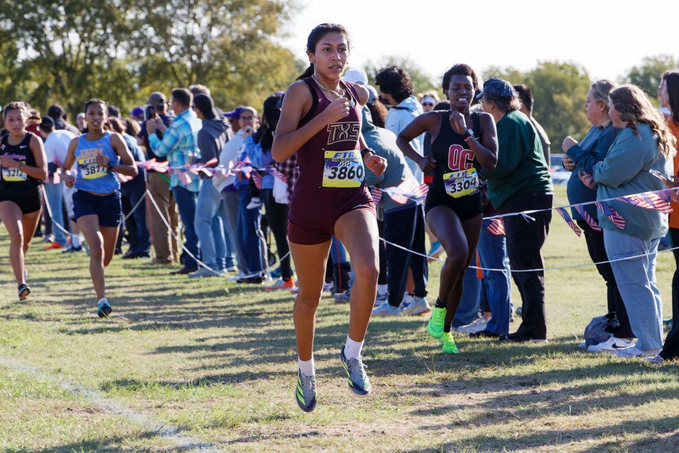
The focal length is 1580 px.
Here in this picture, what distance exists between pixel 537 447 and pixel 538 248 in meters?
5.53

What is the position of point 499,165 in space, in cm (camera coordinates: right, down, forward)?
(132, -50, 1306)

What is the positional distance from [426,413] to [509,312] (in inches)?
183

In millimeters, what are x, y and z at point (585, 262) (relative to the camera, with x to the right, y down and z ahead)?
(3898, 570, 24997)

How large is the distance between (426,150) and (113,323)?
3.63 m

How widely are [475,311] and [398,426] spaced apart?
21.8 ft

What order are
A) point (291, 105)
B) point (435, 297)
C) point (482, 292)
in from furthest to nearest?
point (435, 297)
point (482, 292)
point (291, 105)

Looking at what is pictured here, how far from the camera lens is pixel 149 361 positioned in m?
12.5

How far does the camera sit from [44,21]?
79198 mm

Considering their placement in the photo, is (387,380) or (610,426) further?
(387,380)

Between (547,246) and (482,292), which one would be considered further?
(547,246)

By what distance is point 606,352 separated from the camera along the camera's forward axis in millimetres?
12528

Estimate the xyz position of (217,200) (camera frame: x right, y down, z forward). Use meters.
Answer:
(-1.82, -0.39, 23.58)

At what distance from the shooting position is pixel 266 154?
764 inches

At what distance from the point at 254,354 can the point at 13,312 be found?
4.97 m

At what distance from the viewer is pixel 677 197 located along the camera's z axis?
11.8 m

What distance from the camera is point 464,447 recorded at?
8160mm

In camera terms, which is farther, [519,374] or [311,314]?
[519,374]

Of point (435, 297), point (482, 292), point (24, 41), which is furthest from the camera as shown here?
point (24, 41)

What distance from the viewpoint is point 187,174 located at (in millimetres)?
23206

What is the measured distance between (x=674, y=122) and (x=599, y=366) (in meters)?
2.06

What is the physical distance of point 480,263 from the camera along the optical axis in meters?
15.2

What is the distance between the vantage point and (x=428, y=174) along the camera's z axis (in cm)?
1291
